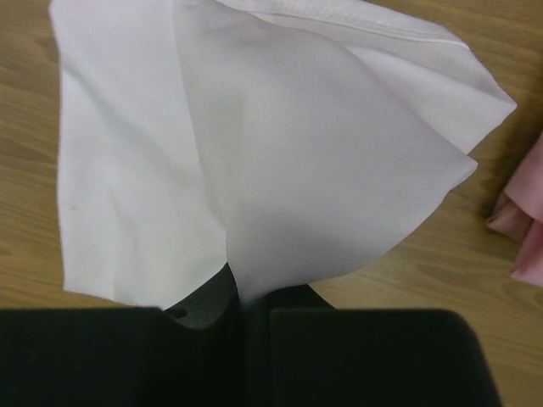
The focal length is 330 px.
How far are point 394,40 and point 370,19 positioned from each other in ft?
0.056

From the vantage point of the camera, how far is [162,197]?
206 millimetres

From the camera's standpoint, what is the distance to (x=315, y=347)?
0.032 metres

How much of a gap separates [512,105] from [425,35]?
6.2 centimetres

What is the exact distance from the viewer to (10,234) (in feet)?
0.780

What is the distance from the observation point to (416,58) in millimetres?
175

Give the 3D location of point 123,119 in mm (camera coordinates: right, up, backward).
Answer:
(-86, 49, -190)

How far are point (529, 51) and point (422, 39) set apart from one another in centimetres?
6.3

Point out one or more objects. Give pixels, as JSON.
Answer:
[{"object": "white t-shirt", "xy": [255, 153]}]

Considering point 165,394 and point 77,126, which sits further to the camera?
point 77,126

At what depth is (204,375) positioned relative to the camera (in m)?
0.051

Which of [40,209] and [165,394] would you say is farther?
[40,209]

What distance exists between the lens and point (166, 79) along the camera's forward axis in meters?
0.181

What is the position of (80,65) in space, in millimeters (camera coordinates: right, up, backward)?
(-107, 77, -182)

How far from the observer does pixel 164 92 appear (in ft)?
0.602

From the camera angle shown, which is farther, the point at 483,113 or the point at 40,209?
the point at 40,209

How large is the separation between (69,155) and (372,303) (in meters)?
0.222

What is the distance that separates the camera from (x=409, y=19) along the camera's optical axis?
172 millimetres
